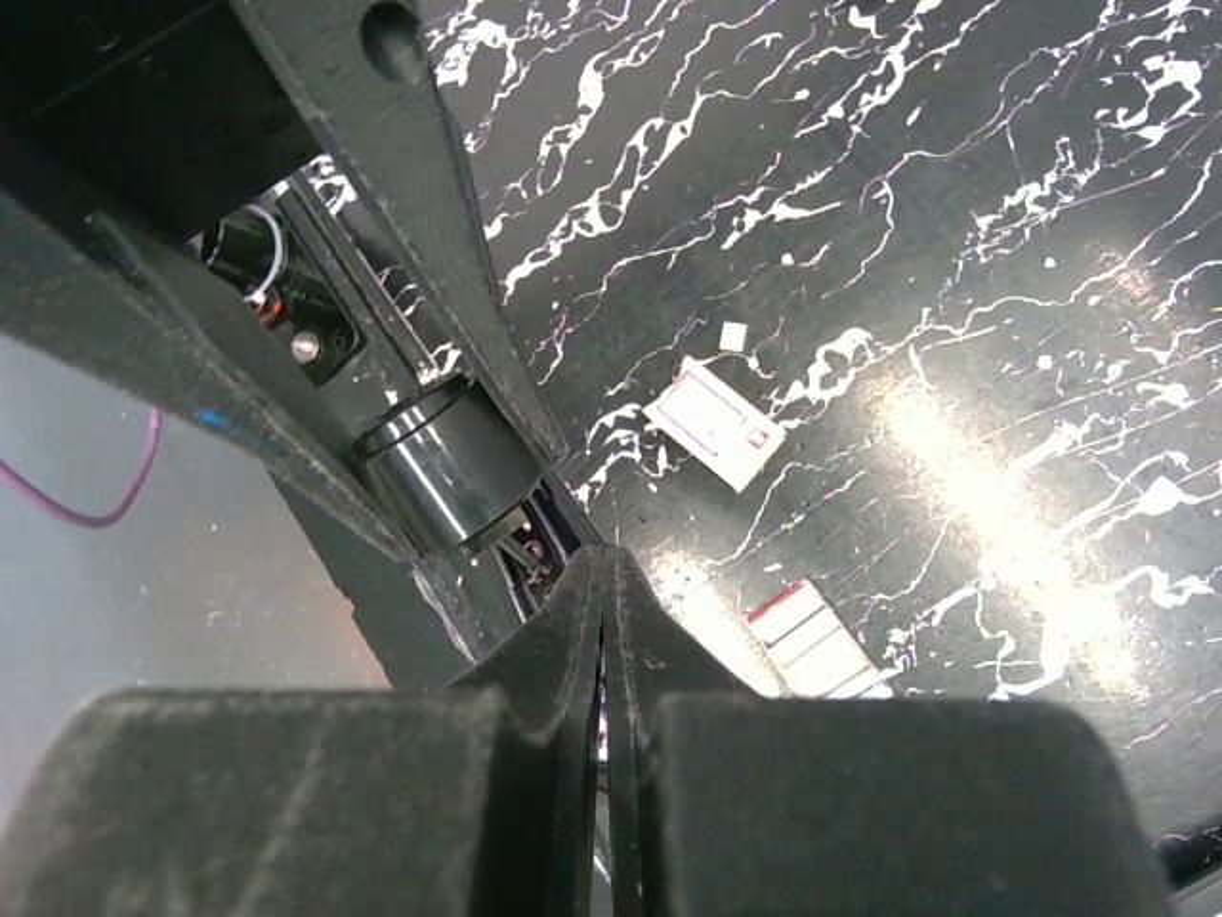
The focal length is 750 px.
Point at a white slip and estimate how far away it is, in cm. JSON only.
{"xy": [711, 425], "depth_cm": 39.6}
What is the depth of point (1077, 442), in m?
0.355
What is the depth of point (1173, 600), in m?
0.340
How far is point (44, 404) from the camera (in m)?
0.557
